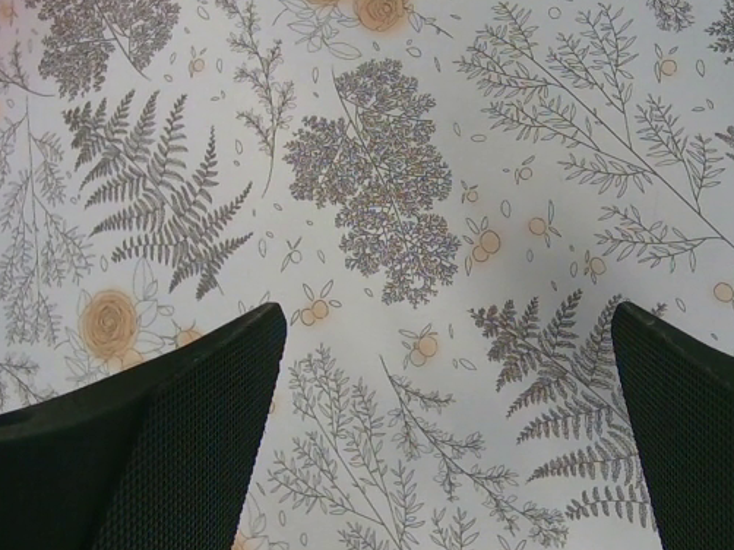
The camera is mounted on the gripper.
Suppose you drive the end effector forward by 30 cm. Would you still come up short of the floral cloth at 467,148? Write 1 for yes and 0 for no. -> 0
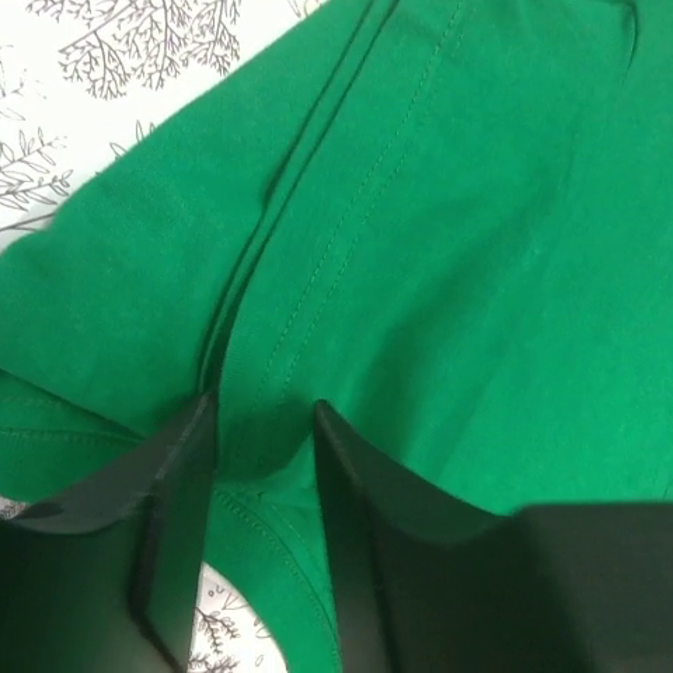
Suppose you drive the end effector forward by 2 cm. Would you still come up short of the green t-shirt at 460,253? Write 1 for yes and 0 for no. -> 1
